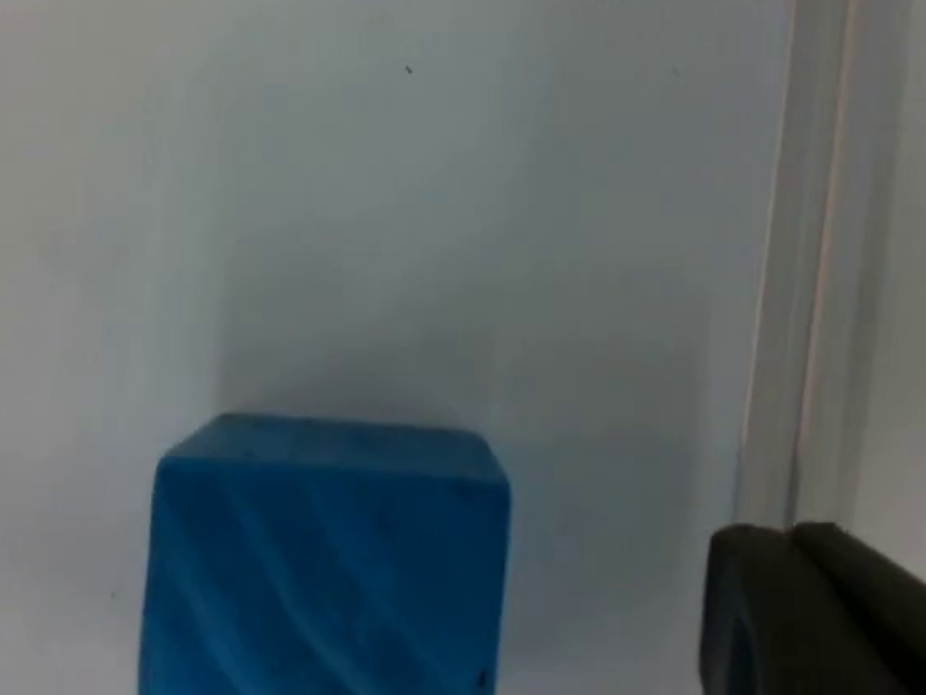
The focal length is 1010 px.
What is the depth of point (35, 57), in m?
0.191
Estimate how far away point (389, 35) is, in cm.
18.9
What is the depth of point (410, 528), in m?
0.140
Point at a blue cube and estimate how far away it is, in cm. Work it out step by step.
Position in the image: (326, 561)
Edge pixels: (150, 551), (504, 577)
Size in pixels = sqrt((504 - 150)^2 + (577 - 551)^2) = 355 px
Real size ≈ 4.9 cm
Depth = focal length * real size / size in pixels = 1010 * 4.9 / 355 = 13.9 cm
